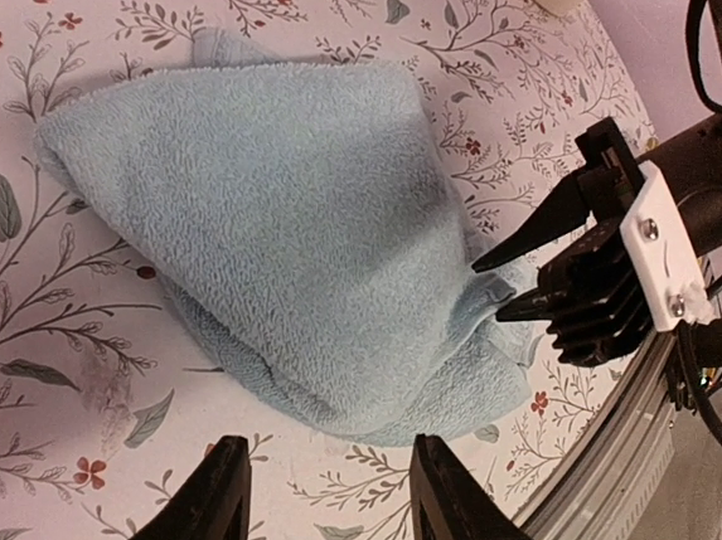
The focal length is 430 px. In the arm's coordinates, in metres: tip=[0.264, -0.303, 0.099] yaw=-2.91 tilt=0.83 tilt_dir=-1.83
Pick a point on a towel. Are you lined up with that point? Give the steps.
Towel: pixel (290, 203)
Where the gripper would land if lowered straight down: (233, 407)
Offset right in the image ≈ 0.019 m
Offset up in the image ≈ 0.091 m
Image right, in the arm's axes = (cos(yaw), sin(yaw)) = (cos(-2.91), sin(-2.91)) = (-0.973, -0.230)
Image up, in the arm's axes = (-sin(yaw), cos(yaw)) = (0.230, -0.973)
Move = offset right * image right + offset up * image up = 0.019 * (-0.973, -0.230) + 0.091 * (0.230, -0.973) = (0.002, -0.093) m
Target = tip + move = (0.264, -0.303) + (0.002, -0.093) = (0.266, -0.396) m
Length of the move = sqrt(0.002^2 + (-0.093)^2) = 0.093 m
Lined up (within 0.02 m)? 0.093 >= 0.02, so no
